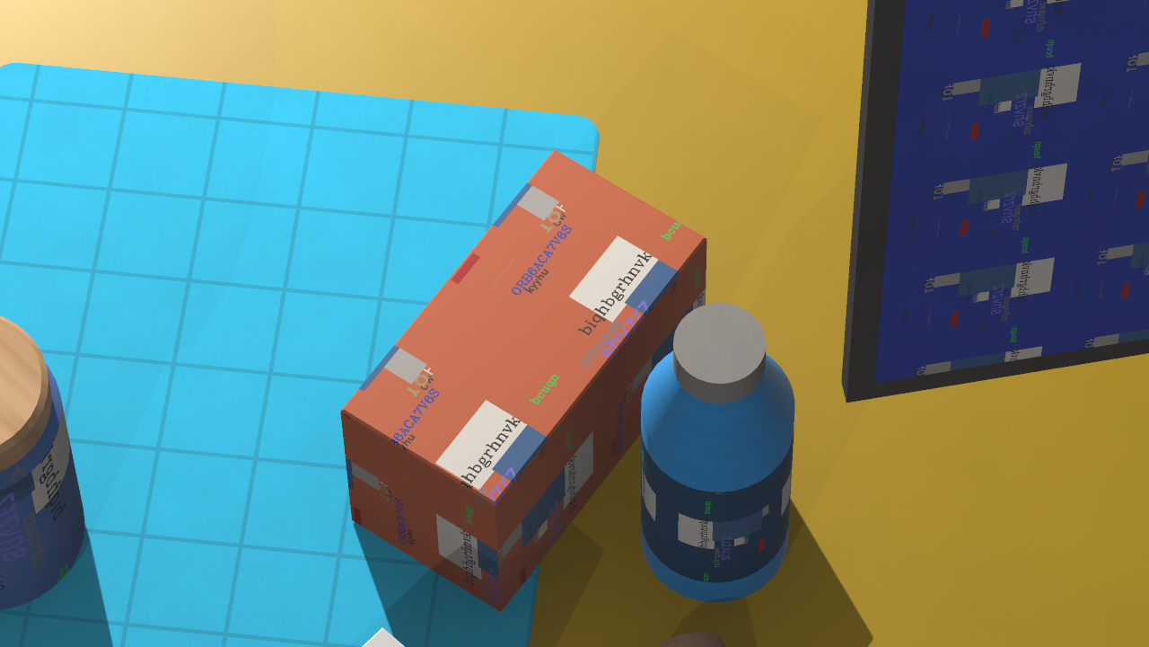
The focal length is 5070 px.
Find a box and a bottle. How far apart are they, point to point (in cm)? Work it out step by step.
Box: at (521, 380), depth ~ 169.4 cm
Bottle: at (716, 458), depth ~ 165.6 cm
Offset across the image ~ 6.9 cm
Depth offset = 169.4 - 165.6 = 3.8 cm
Straight-line distance = sqrt(offset across the image**2 + depth offset**2) = sqrt(6.9**2 + 3.8**2) = 7.9 cm
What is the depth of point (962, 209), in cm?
156.6
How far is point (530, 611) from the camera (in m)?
1.74
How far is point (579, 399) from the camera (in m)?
1.69
